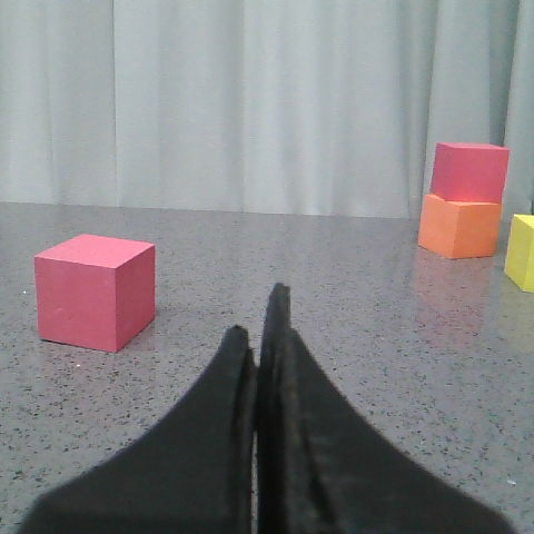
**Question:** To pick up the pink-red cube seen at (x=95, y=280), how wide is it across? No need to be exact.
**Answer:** roughly 80mm

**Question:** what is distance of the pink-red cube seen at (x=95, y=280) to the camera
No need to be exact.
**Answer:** 357mm or so.

